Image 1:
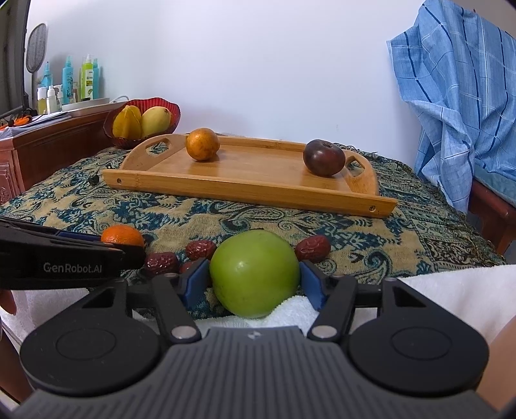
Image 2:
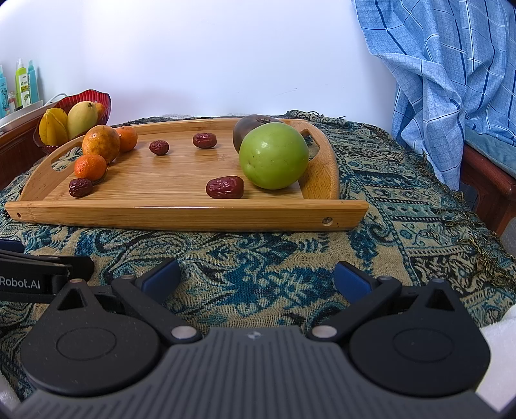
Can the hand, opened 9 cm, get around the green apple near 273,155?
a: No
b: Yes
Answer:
b
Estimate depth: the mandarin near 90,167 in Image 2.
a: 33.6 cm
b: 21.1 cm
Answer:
b
